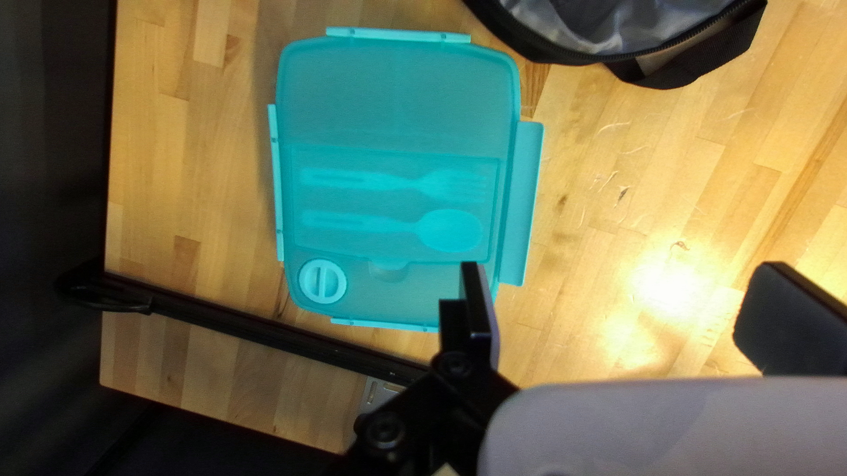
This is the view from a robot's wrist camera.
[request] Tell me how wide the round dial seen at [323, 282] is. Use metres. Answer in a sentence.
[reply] In reality, the round dial seen at [323, 282] is 0.042 metres wide.
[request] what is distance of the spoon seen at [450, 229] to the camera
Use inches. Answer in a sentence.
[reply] The estimated depth of the spoon seen at [450, 229] from the camera is 14.6 inches.
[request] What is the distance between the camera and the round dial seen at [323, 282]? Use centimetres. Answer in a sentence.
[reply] The round dial seen at [323, 282] sits 39.6 centimetres from the camera.
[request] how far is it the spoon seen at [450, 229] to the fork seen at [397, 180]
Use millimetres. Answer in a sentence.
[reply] Taking depth into account, the spoon seen at [450, 229] and the fork seen at [397, 180] are 57 millimetres apart.
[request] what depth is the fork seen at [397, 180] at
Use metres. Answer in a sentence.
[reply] The fork seen at [397, 180] lies at roughly 0.361 metres from the camera.
